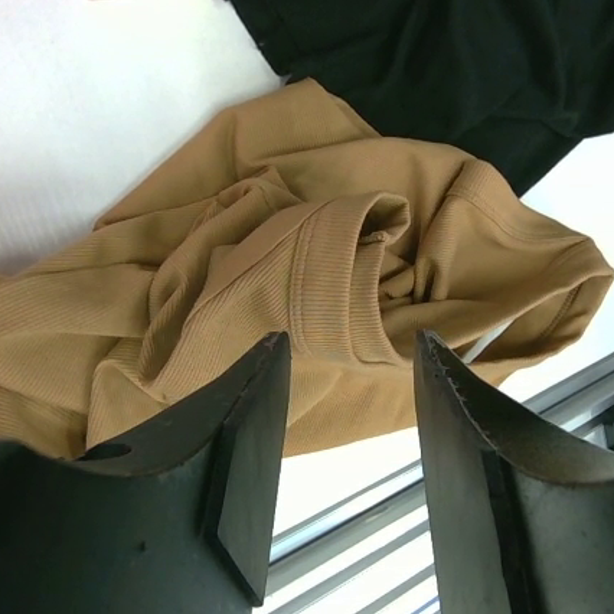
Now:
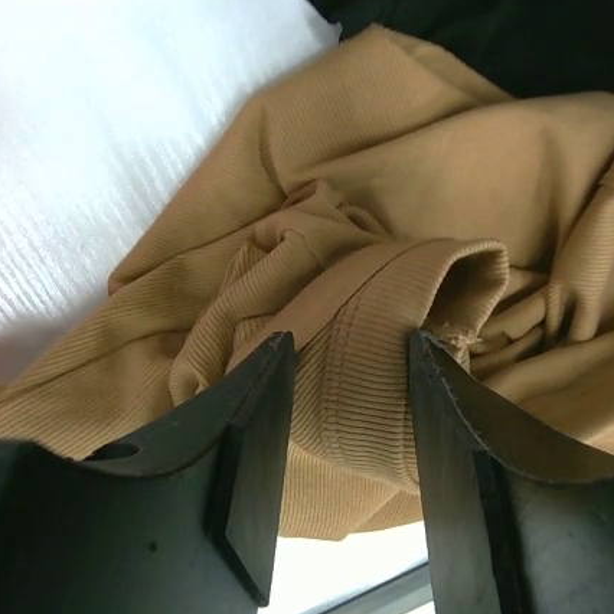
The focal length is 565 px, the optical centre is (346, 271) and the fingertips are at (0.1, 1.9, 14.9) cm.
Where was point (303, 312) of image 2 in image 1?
[267, 229]
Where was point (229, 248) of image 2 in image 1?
[195, 210]
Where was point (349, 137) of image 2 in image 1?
[289, 143]
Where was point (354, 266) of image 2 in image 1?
[302, 206]
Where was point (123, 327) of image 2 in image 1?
[113, 250]
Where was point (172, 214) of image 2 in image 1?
[157, 178]
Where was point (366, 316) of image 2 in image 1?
[323, 227]
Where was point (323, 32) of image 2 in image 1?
[273, 79]
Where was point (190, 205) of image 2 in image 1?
[171, 174]
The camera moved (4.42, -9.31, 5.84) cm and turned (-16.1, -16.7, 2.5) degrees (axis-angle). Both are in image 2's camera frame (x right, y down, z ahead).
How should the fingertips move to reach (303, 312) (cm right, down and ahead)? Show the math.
Same point in image 1: (267, 229)
Lens distortion: small
Without the rotation = (267, 229) rotated by (16.1, 16.7, -2.5) degrees = (429, 60)
Disparity in y = 60 - 312 = -252 px
Pixels from centre = 60 - 271 = -211 px
Depth = (focal length × move down - pixels from centre × move ahead) / disparity = (565 × (-9.31) - (-211) × 5.84) / (-252) = (-5260.15 - (-1232.24)) / (-252) = -4027.91 / (-252) = 16.0 cm
Right of the camera = (x - centre x) × depth / focal length = (303 - 346) × 16.0 / 565 = -1.2 cm
Down from the camera = (y - centre y) × depth / focal length = (312 - 271) × 16.0 / 565 = 1.2 cm
Offset = (right, down, depth) - fingertips = (-1.2, 1.2, 16.0) - (0.1, 1.9, 14.9) = (-1.3, -0.7, 1.1) cm
Would closing now pinch that exact spot? maybe
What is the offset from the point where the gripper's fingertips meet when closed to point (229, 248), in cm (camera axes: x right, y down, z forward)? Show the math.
Same point in image 1: (195, 210)
Lens distortion: small
Without the rotation = (195, 210) rotated by (16.1, 16.7, -2.5) degrees = (353, 48)
Disparity in y = 48 - 248 = -200 px
Pixels from centre = 48 - 271 = -223 px
Depth = (focal length × move down - pixels from centre × move ahead) / disparity = (565 × (-9.31) - (-223) × 5.84) / (-200) = (-5260.15 - (-1302.32)) / (-200) = -3957.83 / (-200) = 19.8 cm
Right of the camera = (x - centre x) × depth / focal length = (229 - 346) × 19.8 / 565 = -4.1 cm
Down from the camera = (y - centre y) × depth / focal length = (248 - 271) × 19.8 / 565 = -0.8 cm
Offset = (right, down, depth) - fingertips = (-4.1, -0.8, 19.8) - (0.1, 1.9, 14.9) = (-4.2, -2.7, 4.9) cm
Would closing now pinch that exact spot? no
